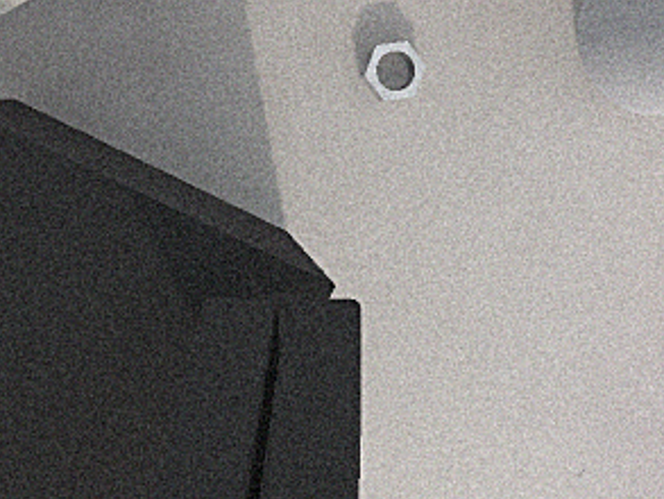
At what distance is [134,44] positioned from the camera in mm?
157

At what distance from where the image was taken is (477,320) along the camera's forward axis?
0.17 metres

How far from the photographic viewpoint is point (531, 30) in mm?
168

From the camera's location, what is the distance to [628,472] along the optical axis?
186 millimetres

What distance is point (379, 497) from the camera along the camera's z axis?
17.7 cm

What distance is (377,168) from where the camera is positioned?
0.550 ft
